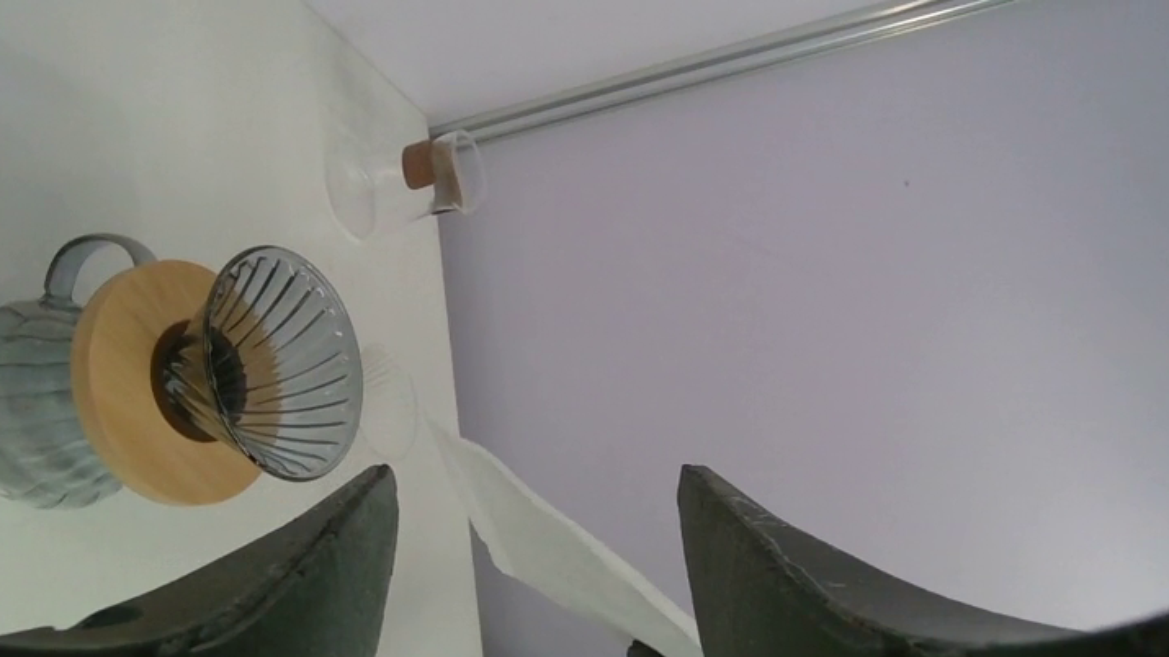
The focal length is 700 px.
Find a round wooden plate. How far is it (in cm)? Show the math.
Position in the image: (187, 473)
Endpoints: (129, 269), (182, 504)
Size in the image = √((182 − 129)² + (504 − 269)²) = 241 px
Actual size ≈ 10.9 cm
Depth = focal length × actual size / size in the image = 700 × 10.9 / 241 = 31.7 cm
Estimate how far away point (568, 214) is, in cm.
91.1
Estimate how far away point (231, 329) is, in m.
0.352
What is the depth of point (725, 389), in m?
0.839
